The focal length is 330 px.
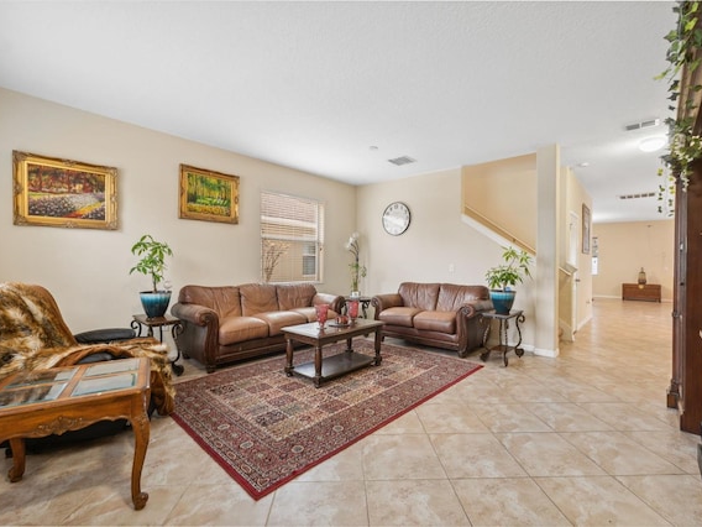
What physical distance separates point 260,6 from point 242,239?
318 cm

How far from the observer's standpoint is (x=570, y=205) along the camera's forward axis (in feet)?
17.3

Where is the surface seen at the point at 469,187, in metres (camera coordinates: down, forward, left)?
(-1.30, 5.69, -2.04)

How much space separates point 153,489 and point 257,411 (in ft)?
2.97

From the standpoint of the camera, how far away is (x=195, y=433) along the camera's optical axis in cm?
229

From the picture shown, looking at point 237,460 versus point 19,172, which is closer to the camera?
point 237,460

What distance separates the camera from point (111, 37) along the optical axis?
2.29 m

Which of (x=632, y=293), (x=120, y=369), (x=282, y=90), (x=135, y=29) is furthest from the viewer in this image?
(x=632, y=293)

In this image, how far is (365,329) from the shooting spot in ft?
11.6

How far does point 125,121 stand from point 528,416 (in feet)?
15.8

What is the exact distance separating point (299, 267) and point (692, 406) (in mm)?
4708

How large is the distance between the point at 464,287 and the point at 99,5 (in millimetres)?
4643

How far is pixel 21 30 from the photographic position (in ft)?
7.36

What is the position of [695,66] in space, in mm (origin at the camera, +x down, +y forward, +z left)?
(-755, 1248, -1321)

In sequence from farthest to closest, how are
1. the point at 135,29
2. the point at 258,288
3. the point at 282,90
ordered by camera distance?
the point at 258,288, the point at 282,90, the point at 135,29

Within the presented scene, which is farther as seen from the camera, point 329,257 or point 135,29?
point 329,257

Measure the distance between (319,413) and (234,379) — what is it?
1.18 m

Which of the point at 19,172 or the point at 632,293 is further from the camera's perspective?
the point at 632,293

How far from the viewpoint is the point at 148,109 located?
337 centimetres

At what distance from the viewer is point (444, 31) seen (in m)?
2.16

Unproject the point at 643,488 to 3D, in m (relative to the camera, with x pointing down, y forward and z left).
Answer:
(1.17, 1.71, -1.53)

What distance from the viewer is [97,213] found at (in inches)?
139

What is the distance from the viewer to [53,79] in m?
2.84
